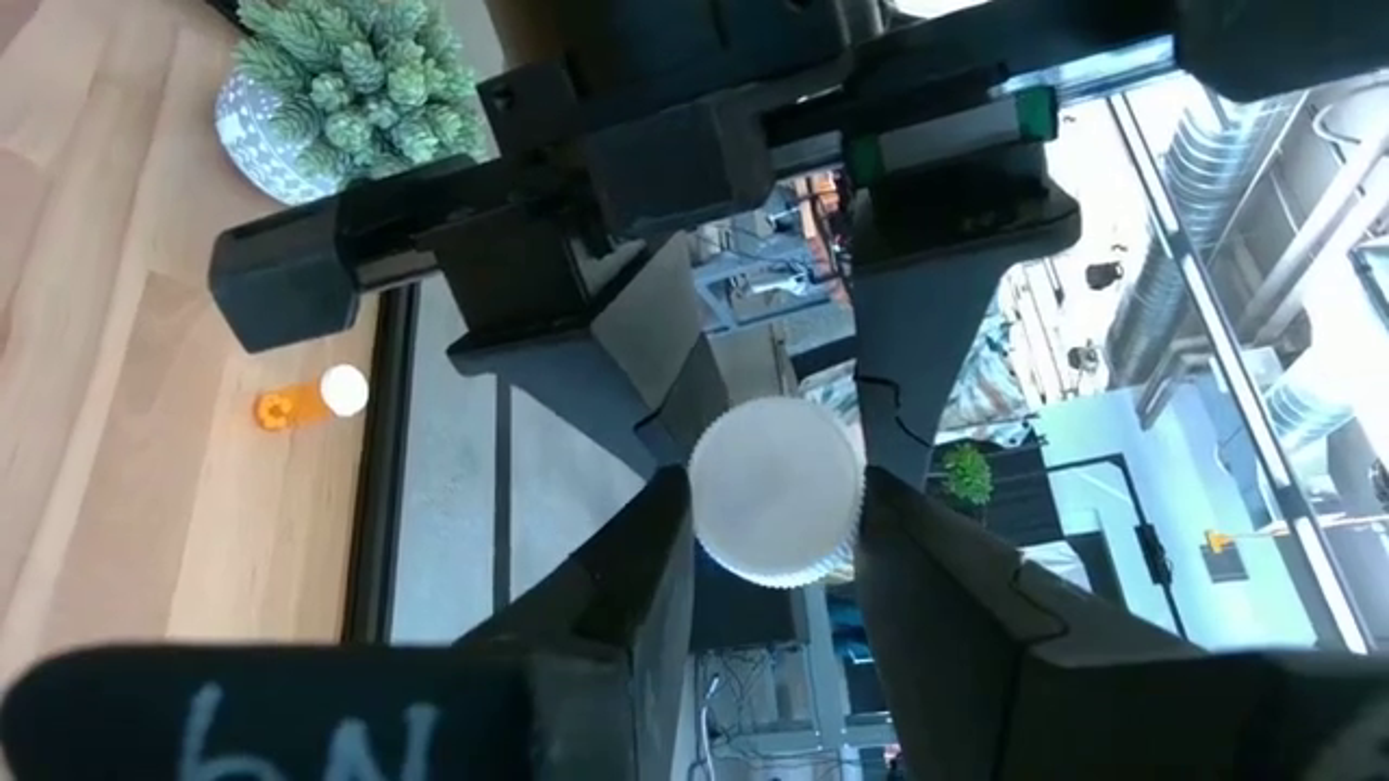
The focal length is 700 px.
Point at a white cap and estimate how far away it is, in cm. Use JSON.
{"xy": [773, 463], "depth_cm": 10.4}
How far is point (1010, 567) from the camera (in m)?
0.07
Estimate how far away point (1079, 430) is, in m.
3.80
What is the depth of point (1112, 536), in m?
3.52
